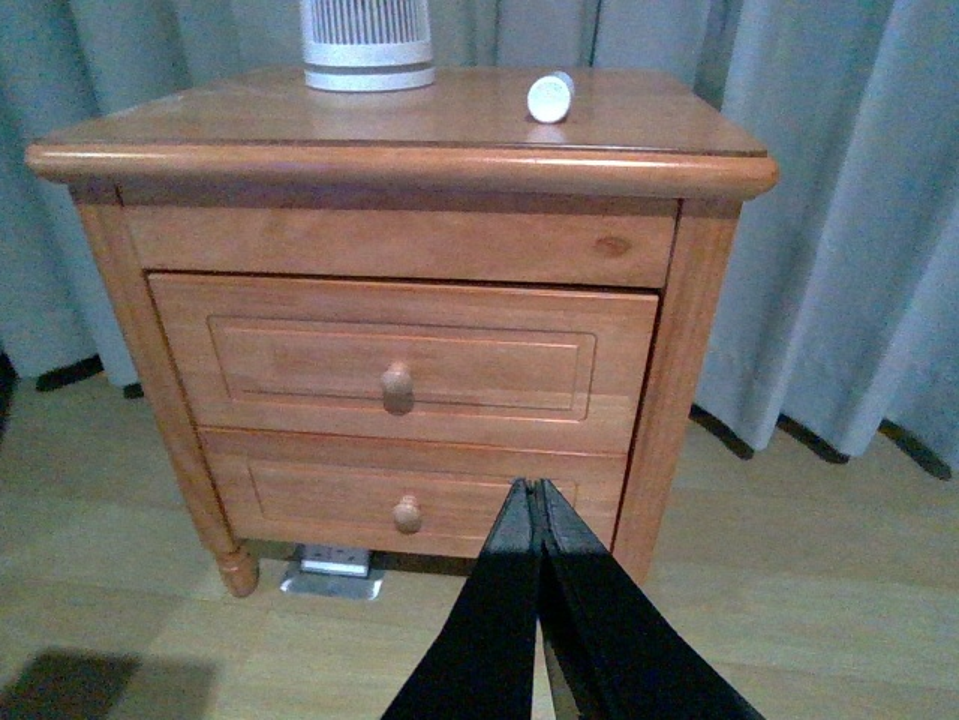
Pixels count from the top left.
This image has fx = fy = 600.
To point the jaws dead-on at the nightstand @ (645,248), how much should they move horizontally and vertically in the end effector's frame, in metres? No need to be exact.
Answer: 0.10 m right / 0.06 m down
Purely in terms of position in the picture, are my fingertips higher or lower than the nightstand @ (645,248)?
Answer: lower
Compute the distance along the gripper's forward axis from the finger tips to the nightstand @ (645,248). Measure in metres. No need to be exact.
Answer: approximately 0.30 m
